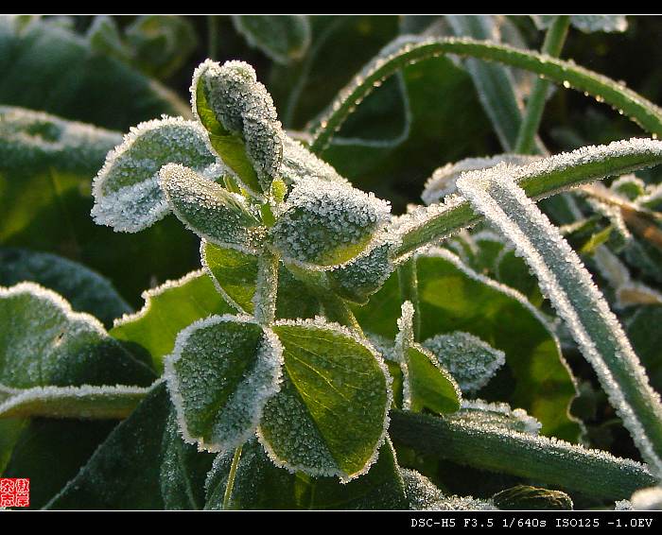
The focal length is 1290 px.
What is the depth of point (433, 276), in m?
0.18
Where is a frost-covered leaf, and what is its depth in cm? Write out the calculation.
Location: (491, 326)
Edge pixels: (391, 277), (578, 426)
Span in pixels = sqrt((578 - 391)^2 + (426 - 277)^2) = 239 px
Real span ≈ 3.4 cm
Depth = focal length * real span / span in pixels = 1290 * 3.4 / 239 = 18.4 cm
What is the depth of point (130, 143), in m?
0.15
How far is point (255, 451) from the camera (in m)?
0.15
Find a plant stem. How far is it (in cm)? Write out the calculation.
Location: (521, 456)
Edge pixels: (391, 425), (653, 484)
Span in pixels = sqrt((653 - 391)^2 + (484 - 425)^2) = 269 px
Real span ≈ 3.2 cm
Depth = focal length * real span / span in pixels = 1290 * 3.2 / 269 = 15.3 cm
